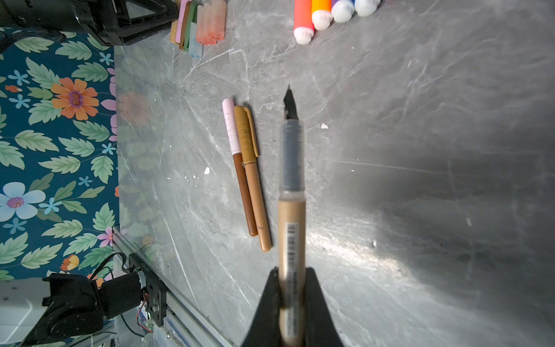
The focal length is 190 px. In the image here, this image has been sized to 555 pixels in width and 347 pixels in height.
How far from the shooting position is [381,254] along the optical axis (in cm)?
12.8

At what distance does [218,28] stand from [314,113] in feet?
0.52

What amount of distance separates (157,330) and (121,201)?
34.2 centimetres

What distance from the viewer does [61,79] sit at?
20.59 inches

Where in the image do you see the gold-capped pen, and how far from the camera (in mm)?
(255, 186), 191 mm

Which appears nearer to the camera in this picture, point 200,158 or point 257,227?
point 257,227

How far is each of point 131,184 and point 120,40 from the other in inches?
13.60

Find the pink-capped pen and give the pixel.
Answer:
[239, 162]

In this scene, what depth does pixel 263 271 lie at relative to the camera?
0.20 m

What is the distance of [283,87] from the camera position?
0.574ft

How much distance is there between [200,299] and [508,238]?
1.091 ft

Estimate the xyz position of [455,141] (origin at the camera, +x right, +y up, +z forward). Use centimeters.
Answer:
(8.8, 1.3, 10.4)

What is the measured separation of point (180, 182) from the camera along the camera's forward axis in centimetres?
31.0

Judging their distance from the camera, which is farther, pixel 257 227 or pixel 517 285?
pixel 257 227

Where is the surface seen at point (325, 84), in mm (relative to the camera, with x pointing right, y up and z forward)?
(27, 60, 149)

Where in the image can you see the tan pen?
(291, 186)

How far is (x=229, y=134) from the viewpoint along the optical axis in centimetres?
20.7

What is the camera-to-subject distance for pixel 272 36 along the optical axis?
7.11 inches

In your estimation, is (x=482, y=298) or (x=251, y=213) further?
(x=251, y=213)

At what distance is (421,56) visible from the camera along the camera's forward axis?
0.11 metres
